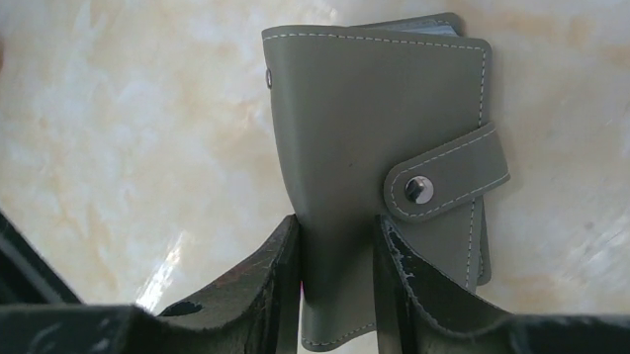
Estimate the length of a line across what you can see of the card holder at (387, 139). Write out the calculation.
True size ~ 7.6 cm
Edges: (287, 190), (505, 161)
Size in pixels = sqrt((505 - 287)**2 + (190 - 161)**2) = 220 px
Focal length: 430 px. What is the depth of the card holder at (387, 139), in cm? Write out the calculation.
Distance from the camera = focal length * true size / size in pixels = 430 * 7.6 / 220 = 14.9 cm
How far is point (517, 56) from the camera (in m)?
0.15
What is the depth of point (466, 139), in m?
0.14
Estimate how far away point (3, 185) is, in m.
0.25
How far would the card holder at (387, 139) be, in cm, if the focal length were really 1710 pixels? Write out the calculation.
Distance from the camera = focal length * true size / size in pixels = 1710 * 7.6 / 220 = 59.1 cm
